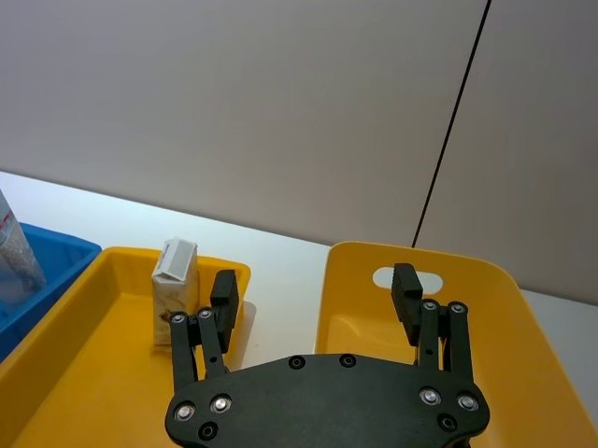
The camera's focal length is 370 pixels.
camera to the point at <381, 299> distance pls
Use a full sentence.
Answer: The range from the camera to the point at <381, 299> is 45.4 centimetres.
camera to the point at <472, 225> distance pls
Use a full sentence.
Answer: The range from the camera to the point at <472, 225> is 52.5 centimetres.
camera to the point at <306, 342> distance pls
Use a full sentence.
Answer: The range from the camera to the point at <306, 342> is 45.0 centimetres.
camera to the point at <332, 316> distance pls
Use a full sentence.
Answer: The range from the camera to the point at <332, 316> is 46.8 centimetres.
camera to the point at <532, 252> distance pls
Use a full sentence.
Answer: The range from the camera to the point at <532, 252> is 51.9 centimetres.
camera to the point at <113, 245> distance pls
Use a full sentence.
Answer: The range from the camera to the point at <113, 245> is 54.3 centimetres.
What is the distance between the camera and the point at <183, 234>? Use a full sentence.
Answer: The camera depth at the point at <183, 234> is 57.8 centimetres.
